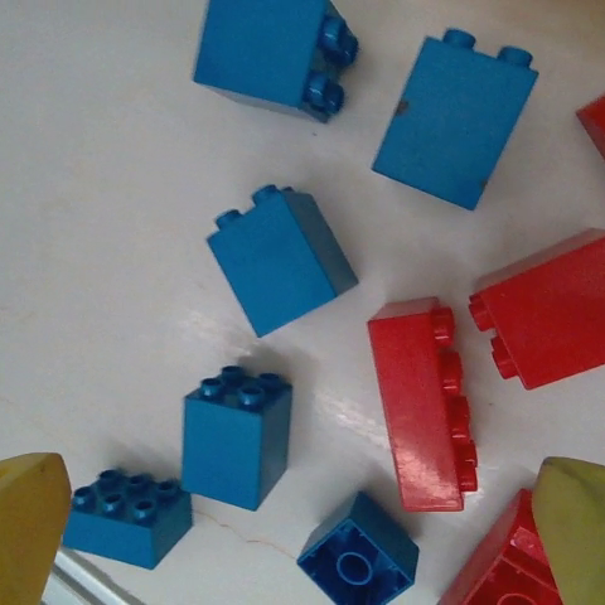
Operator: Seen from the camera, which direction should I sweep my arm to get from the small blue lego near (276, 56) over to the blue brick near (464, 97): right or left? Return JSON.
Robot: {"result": "right"}
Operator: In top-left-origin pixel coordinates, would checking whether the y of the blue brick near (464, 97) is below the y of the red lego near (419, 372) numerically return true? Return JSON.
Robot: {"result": "yes"}
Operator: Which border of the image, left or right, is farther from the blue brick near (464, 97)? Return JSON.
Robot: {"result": "left"}
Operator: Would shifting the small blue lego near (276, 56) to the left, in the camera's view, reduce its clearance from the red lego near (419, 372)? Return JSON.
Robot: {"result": "no"}
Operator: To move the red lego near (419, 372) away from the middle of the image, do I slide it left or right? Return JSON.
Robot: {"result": "right"}
